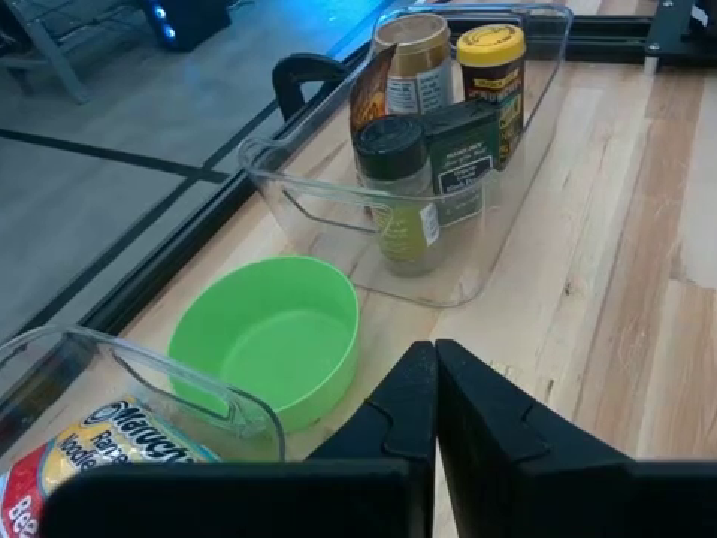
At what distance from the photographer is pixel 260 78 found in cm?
288.4

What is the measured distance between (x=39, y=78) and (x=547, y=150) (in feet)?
13.941

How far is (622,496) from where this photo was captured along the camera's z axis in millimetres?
34

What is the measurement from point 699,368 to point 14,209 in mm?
2875

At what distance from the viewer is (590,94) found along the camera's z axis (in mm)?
471

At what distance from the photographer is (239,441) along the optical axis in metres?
0.263

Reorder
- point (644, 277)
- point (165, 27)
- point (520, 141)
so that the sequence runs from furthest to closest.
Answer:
point (165, 27), point (520, 141), point (644, 277)

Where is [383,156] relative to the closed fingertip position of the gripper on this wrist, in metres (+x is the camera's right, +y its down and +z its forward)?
(-0.003, -0.087, 0.178)

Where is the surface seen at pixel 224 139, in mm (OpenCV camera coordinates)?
(-657, -641, 2460)

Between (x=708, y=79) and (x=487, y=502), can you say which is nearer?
(x=487, y=502)

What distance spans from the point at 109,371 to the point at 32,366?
0.154 feet

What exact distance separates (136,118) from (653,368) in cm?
309.6

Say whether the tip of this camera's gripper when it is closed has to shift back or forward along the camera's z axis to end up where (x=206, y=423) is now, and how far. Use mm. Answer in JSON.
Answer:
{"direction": "forward", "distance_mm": 154}

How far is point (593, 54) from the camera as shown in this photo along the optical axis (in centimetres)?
51.1

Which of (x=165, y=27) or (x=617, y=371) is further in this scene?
(x=165, y=27)

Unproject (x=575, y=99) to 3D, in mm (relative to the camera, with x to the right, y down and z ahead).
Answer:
(219, -171, 471)

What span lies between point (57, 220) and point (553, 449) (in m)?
2.628

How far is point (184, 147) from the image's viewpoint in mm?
2502

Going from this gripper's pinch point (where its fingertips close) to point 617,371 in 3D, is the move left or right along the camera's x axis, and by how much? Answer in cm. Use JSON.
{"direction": "right", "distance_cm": 13.3}

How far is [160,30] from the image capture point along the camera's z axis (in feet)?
11.189

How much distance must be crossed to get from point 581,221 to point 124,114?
312.9cm

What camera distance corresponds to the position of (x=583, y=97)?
470 millimetres

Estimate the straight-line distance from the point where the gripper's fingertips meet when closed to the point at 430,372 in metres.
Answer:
0.023

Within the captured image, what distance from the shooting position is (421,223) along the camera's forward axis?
1.062ft

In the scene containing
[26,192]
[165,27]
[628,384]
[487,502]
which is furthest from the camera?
[165,27]

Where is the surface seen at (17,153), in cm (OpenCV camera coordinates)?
(-193.4, -65.8, 288.6)
